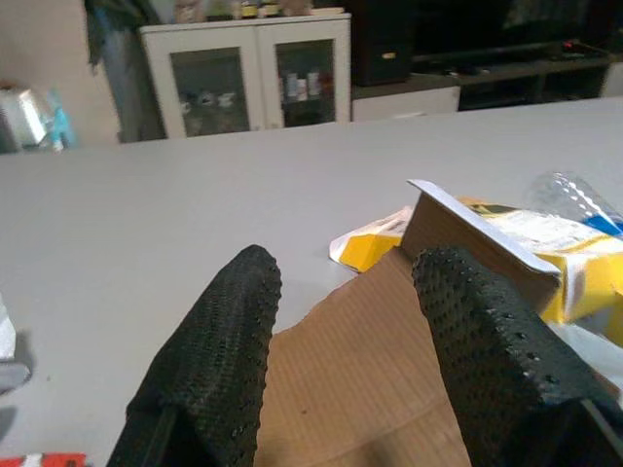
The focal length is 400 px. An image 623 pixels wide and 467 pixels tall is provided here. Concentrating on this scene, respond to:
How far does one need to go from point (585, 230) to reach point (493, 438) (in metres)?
0.200

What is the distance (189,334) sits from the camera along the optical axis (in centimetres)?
6.6

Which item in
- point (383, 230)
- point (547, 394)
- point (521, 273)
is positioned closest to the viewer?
point (547, 394)

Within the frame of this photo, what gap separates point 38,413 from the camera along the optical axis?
0.213 m

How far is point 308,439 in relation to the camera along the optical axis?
187 millimetres

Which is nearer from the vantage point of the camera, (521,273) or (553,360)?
(553,360)

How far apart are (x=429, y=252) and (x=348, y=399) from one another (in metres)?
0.131

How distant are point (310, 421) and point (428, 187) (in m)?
0.138

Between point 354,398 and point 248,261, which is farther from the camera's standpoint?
point 354,398

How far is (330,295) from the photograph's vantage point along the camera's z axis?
26.3cm

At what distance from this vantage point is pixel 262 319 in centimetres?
8.2

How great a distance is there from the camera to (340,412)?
0.646ft

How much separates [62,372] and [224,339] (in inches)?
8.97

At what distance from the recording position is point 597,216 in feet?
0.861

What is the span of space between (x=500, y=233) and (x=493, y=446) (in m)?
0.134

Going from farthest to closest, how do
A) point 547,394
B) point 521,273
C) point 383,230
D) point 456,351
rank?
point 383,230, point 521,273, point 456,351, point 547,394

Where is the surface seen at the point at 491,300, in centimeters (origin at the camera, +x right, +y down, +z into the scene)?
(3.3, 1.2, 7.2)

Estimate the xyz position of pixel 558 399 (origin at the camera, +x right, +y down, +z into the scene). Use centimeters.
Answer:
(3.5, 2.4, 5.6)

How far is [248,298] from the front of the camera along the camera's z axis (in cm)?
7.7

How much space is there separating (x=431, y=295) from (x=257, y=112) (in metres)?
1.331

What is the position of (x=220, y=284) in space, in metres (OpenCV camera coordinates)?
(-0.019, 0.010, 0.080)

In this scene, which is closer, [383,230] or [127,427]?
[127,427]

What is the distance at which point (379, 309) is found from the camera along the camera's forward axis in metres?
0.240
